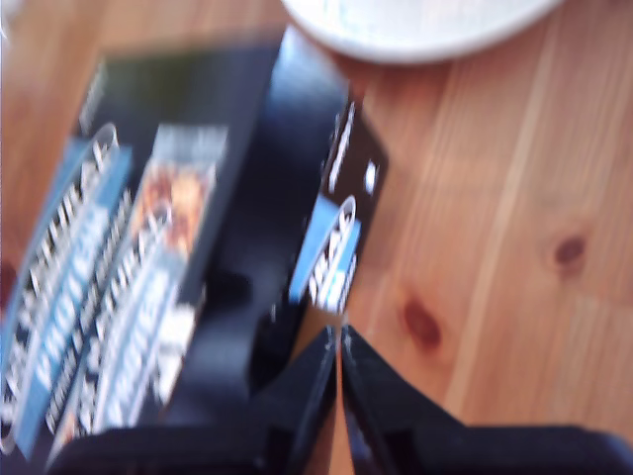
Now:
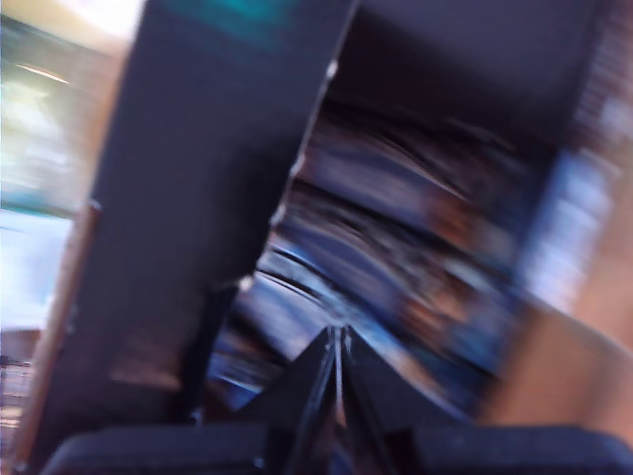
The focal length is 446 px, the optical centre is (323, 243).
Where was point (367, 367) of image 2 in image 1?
on the gripper
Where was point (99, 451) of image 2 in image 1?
on the gripper
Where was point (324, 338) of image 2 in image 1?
on the gripper
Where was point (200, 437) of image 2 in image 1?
on the gripper
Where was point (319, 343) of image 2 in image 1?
on the gripper
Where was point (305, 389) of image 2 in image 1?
on the gripper
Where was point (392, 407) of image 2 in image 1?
on the gripper
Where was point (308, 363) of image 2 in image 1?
on the gripper
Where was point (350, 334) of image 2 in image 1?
on the gripper
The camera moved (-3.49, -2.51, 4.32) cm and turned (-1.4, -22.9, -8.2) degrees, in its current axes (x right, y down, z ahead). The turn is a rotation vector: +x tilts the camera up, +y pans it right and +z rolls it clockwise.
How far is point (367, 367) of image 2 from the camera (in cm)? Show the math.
Match in image 1: it moves with the camera, so can't triangulate
Depth by eye ≈ 10.2 cm
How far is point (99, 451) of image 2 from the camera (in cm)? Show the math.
Match in image 1: it moves with the camera, so can't triangulate
Depth by eye ≈ 5.5 cm
